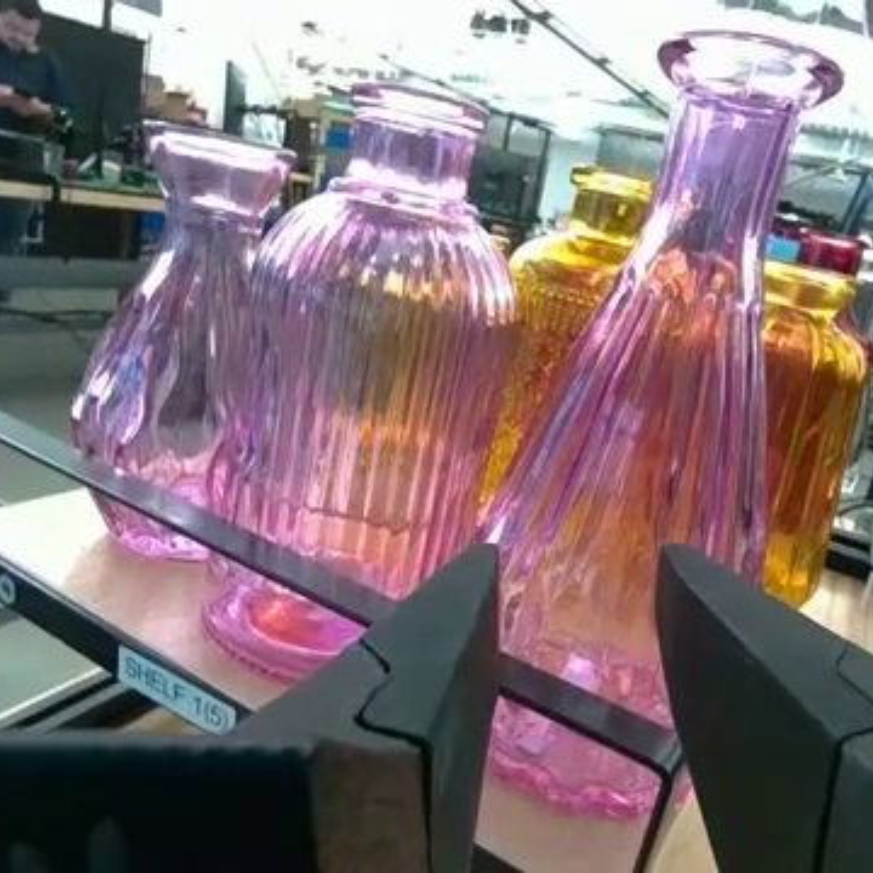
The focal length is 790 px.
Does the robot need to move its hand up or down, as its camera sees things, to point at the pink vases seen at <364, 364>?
Up
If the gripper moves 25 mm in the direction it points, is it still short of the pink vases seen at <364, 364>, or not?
Yes
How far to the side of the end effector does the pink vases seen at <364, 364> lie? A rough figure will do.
41 mm left
